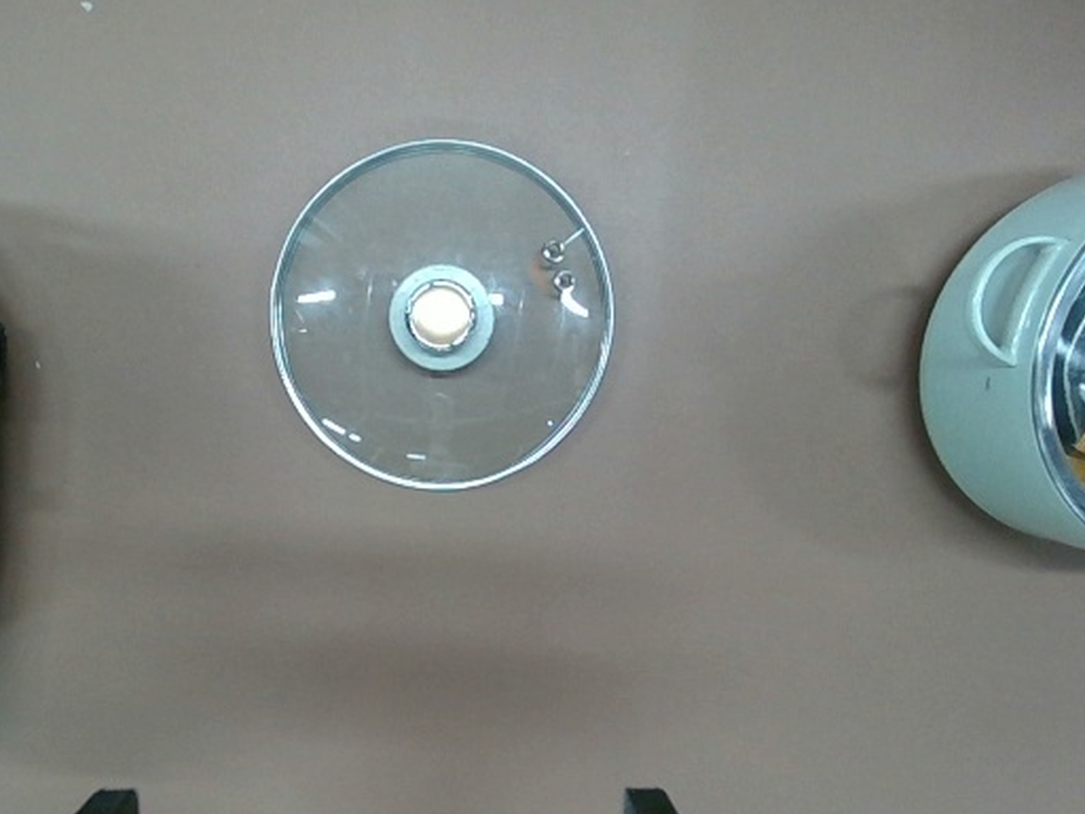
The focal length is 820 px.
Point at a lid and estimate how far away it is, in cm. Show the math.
Pixel: (440, 307)
Opposite edges: (364, 160), (519, 468)
Span in the image = √((519 − 364)² + (468 − 160)²) = 345 px
True span ≈ 24.0 cm
Depth = focal length × true span / span in the image = 820 × 24.0 / 345 = 57.0 cm
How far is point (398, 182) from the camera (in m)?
0.56
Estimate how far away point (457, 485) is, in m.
0.60
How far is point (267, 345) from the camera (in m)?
0.58
